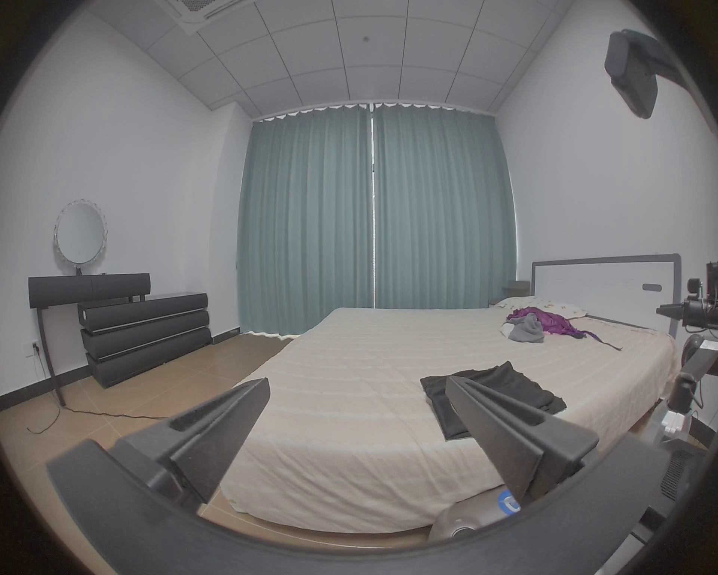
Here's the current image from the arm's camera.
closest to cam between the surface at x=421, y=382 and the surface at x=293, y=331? the surface at x=421, y=382
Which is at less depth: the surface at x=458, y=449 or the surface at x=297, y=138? the surface at x=458, y=449
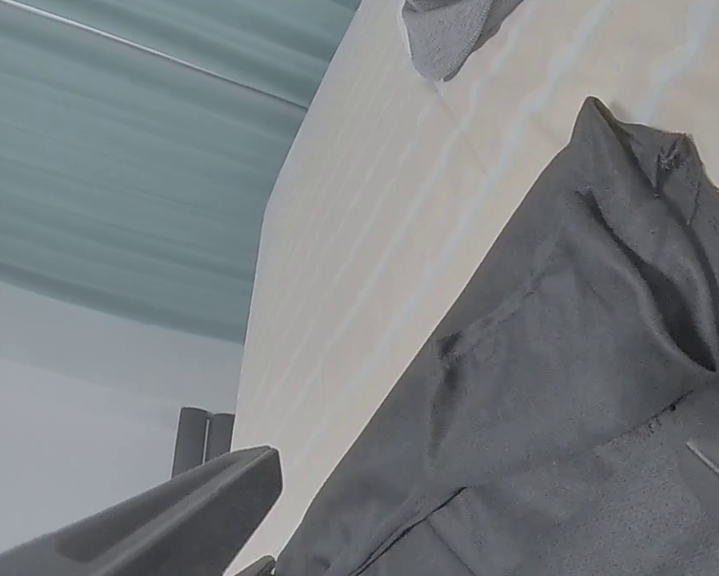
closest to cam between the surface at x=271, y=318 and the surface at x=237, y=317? the surface at x=271, y=318
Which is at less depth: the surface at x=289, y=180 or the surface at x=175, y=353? the surface at x=289, y=180
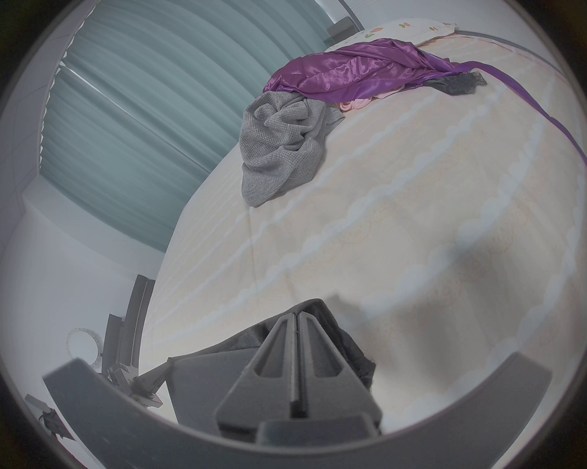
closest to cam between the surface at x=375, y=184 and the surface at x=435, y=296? the surface at x=435, y=296
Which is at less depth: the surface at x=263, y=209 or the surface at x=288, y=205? the surface at x=288, y=205
